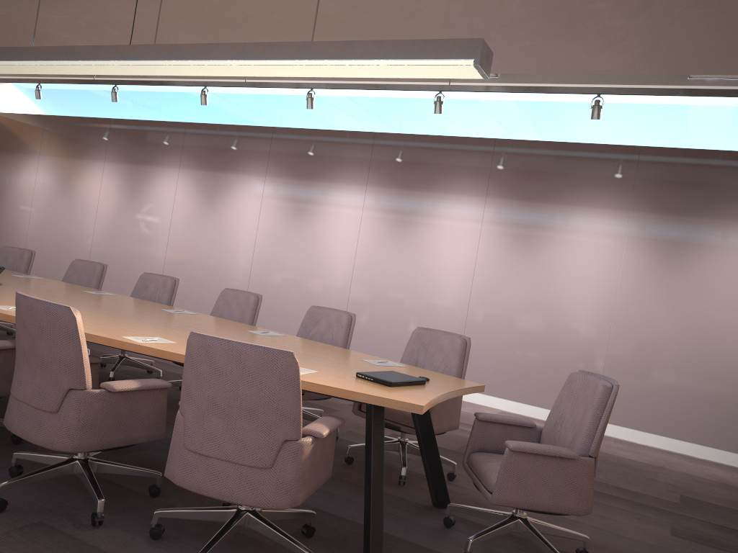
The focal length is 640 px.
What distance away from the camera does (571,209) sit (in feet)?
22.8

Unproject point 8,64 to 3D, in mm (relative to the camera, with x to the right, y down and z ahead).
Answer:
(-2709, -1594, 4800)

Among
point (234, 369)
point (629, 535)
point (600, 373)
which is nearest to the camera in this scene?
point (234, 369)

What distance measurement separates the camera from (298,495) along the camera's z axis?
252cm

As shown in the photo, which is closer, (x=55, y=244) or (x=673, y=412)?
(x=673, y=412)

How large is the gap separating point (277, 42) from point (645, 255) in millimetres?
4572

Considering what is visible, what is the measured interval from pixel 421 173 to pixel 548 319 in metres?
2.29

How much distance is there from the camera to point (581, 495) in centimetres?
296

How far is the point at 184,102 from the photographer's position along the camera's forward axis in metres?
9.88

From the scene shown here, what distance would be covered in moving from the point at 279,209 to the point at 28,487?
5836mm

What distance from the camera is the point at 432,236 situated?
7.62 meters

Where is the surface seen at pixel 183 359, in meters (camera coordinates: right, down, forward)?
(-0.90, 0.41, 3.11)

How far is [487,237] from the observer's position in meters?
7.33

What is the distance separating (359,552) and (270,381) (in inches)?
42.5

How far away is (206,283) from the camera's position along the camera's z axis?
906 cm

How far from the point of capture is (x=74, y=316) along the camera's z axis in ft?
8.86

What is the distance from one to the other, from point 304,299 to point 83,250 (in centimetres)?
419

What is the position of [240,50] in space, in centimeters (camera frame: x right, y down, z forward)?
(-78, -136, 385)

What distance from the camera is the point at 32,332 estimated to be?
110 inches

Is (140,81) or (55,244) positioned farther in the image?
(55,244)

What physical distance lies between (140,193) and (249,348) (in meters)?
8.05

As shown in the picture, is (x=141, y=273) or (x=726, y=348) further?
(x=141, y=273)

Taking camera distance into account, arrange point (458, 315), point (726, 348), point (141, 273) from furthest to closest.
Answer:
point (141, 273), point (458, 315), point (726, 348)
